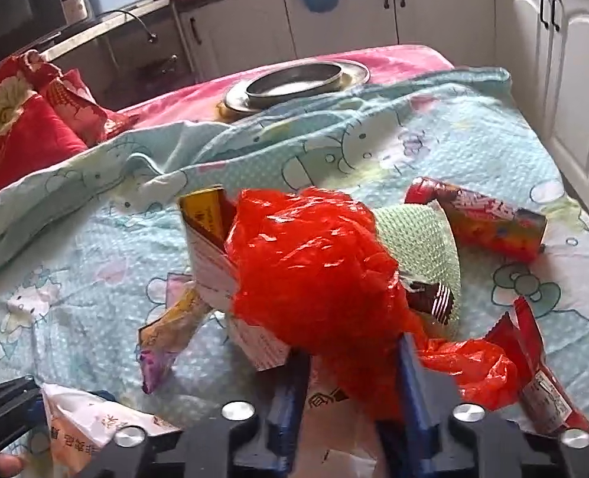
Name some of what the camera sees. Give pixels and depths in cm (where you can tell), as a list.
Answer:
- red cushion (2,132)
- red wrapper (550,380): 12.3 cm
- green cloth (427,244): 18.5 cm
- red tube (480,220): 19.5 cm
- crumpled red plastic bag (313,273): 9.7 cm
- metal dish (296,81)

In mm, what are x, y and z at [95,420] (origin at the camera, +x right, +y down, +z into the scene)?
(-87, 73, 122)

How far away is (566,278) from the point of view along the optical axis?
0.558 feet

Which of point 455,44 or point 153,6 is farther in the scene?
point 455,44

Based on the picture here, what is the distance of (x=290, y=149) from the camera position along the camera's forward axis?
11.69 inches

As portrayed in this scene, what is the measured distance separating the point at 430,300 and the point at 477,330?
47 mm

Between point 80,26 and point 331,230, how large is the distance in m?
1.041

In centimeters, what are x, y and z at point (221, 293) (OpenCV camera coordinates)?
(-3.4, 2.5, 16.7)

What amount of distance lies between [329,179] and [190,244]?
160 millimetres

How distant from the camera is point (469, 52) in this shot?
1217mm

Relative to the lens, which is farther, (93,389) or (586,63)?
(586,63)

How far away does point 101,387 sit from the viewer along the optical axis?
0.644 ft

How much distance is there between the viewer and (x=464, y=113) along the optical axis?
31.9 cm

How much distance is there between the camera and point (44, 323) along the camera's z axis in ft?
0.842

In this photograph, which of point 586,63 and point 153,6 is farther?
point 153,6

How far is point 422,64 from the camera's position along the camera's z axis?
472mm

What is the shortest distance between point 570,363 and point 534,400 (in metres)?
0.039

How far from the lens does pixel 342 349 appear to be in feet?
0.346
